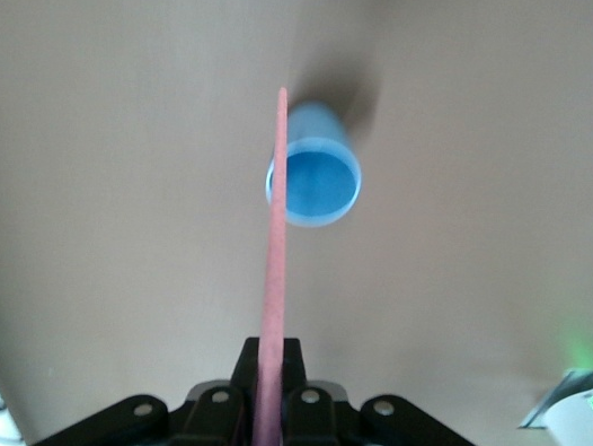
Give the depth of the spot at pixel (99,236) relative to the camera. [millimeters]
536 mm
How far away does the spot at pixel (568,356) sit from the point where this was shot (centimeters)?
69.8 cm
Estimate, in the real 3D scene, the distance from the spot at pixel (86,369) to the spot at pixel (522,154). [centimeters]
70.2 cm
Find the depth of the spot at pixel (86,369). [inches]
27.9 in
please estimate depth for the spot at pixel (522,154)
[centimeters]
46.6 cm
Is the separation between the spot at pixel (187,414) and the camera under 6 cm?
No
